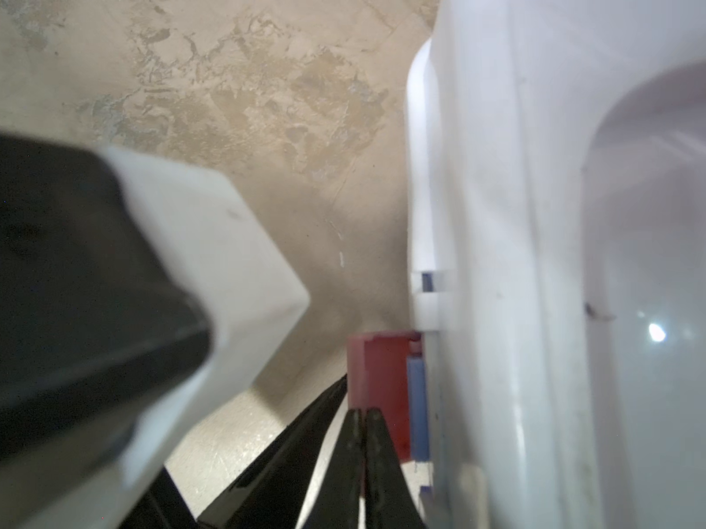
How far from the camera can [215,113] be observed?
221 mm

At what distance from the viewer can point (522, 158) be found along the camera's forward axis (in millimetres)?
61

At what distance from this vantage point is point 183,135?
0.728 ft

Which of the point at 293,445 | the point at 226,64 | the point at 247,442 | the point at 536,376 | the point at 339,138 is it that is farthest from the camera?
the point at 226,64

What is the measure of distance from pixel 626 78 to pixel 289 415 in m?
0.195

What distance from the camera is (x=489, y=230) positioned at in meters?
0.062

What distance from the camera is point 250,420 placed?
18.3 cm

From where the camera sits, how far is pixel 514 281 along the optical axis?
0.197 ft

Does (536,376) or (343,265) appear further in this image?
(343,265)

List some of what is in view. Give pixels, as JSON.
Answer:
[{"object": "pink latch", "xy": [376, 370]}]

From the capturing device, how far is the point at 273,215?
20.3cm

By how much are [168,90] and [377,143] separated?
166mm

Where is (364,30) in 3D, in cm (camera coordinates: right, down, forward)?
(0.9, -16.0, 21.6)

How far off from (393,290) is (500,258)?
0.406 ft

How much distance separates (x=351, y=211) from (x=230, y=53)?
0.500 ft

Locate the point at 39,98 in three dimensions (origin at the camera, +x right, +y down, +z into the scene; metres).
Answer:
(-0.248, -0.124, 0.245)

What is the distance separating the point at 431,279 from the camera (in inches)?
4.13

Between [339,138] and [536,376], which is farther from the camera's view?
[339,138]
